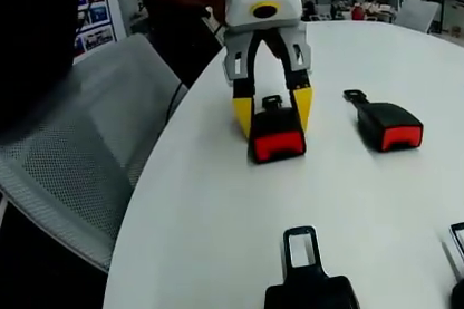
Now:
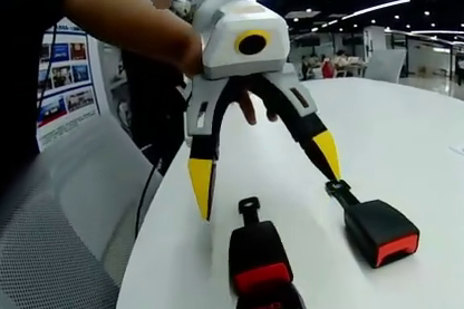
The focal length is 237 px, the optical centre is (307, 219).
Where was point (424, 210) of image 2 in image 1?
[432, 123]
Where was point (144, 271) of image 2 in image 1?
[168, 157]
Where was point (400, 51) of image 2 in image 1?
[433, 6]
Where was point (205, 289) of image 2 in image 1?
[226, 162]
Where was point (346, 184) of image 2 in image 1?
[361, 93]
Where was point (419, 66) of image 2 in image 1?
[454, 25]
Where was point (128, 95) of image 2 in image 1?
[149, 28]
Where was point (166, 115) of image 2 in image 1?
[192, 44]
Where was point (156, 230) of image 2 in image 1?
[182, 127]
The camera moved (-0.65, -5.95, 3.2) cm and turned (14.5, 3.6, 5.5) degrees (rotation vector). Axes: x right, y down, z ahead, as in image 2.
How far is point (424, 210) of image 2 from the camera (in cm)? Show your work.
In image 1: (432, 123)
Lens distortion: too large to triangulate
Estimated depth ≈ 26.8 cm
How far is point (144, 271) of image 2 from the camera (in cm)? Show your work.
In image 1: (168, 157)
Lens distortion: too large to triangulate
Estimated depth ≈ 23.2 cm
